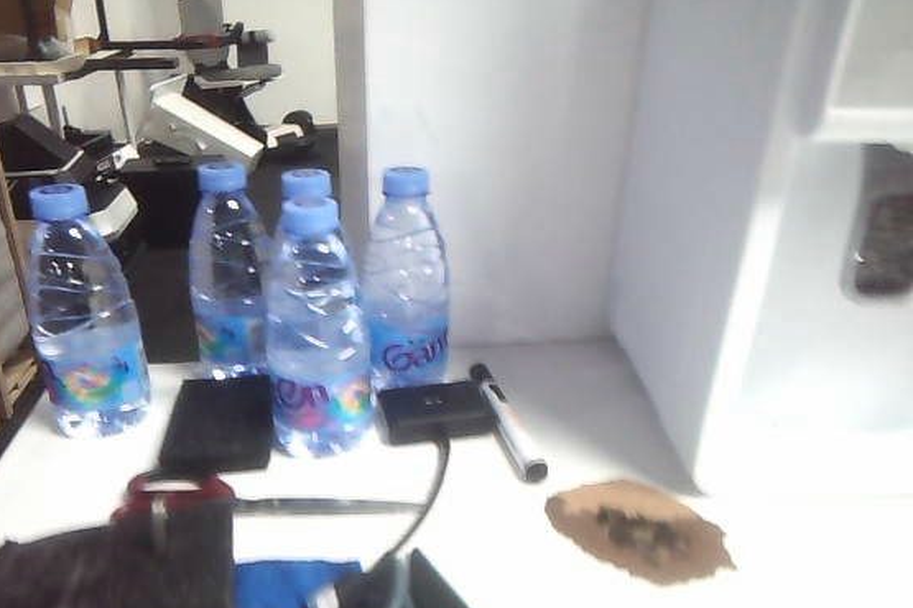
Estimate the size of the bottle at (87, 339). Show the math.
Actual size ~ 15.9 cm
Edges: (58, 185), (106, 435)
Size in the image = sqrt((106 - 58)**2 + (435 - 185)**2) = 255 px
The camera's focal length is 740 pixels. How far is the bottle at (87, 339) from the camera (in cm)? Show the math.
Distance from the camera = focal length * actual size / size in the image = 740 * 15.9 / 255 = 46.1 cm
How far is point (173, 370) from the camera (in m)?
0.581
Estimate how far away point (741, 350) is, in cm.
38.3
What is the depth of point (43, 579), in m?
0.313
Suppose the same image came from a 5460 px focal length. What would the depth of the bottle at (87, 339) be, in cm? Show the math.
Distance from the camera = focal length * actual size / size in the image = 5460 * 15.9 / 255 = 340.4 cm
